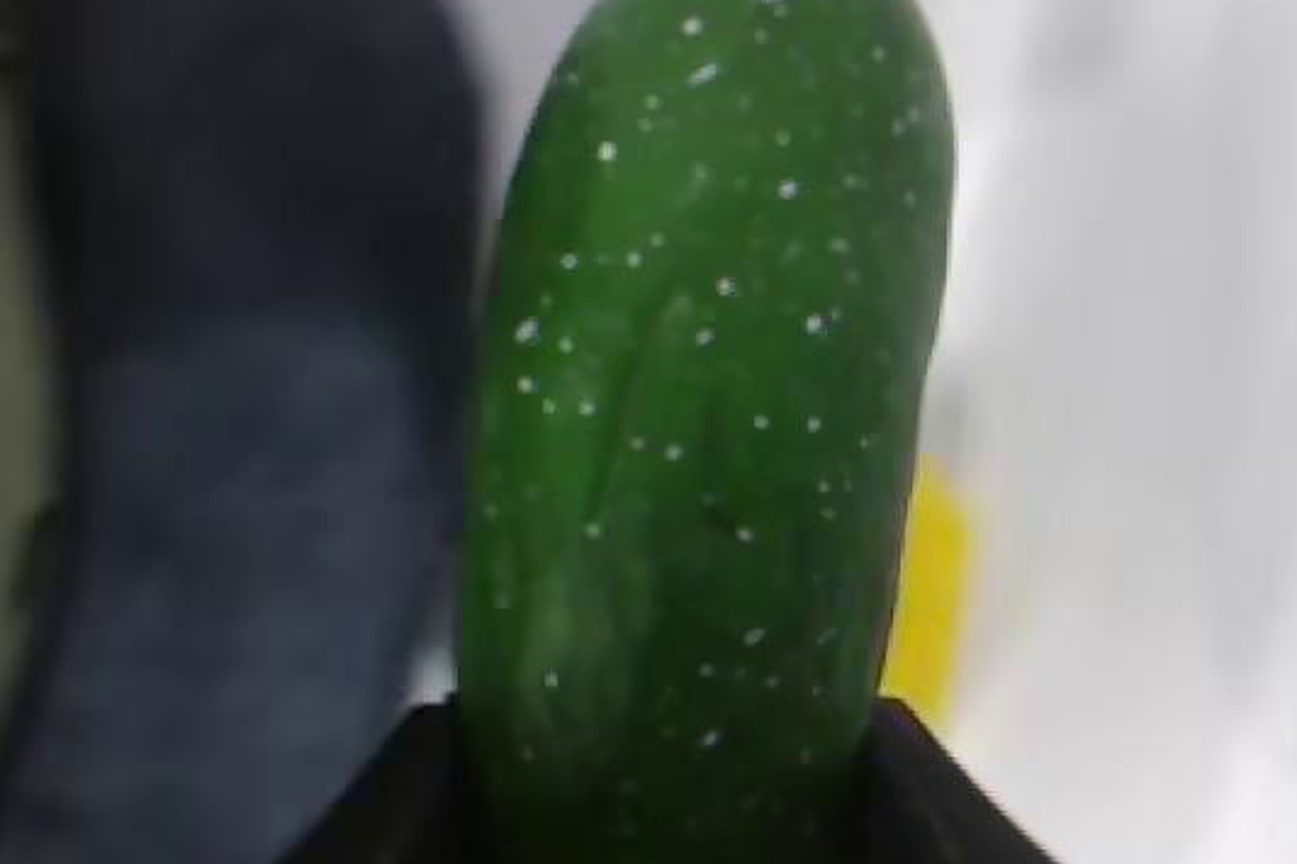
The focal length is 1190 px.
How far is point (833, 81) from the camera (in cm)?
9.6
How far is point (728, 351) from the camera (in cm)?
9.5
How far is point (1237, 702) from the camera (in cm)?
20.4
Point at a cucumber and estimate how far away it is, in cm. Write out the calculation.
Location: (706, 543)
Opposite edges: (462, 541), (894, 598)
Apparent size = sqrt((894 - 462)^2 + (598 - 541)^2) = 436 px
Actual size: about 3.8 cm
Distance from the camera = focal length * actual size / apparent size = 1190 * 3.8 / 436 = 10.4 cm
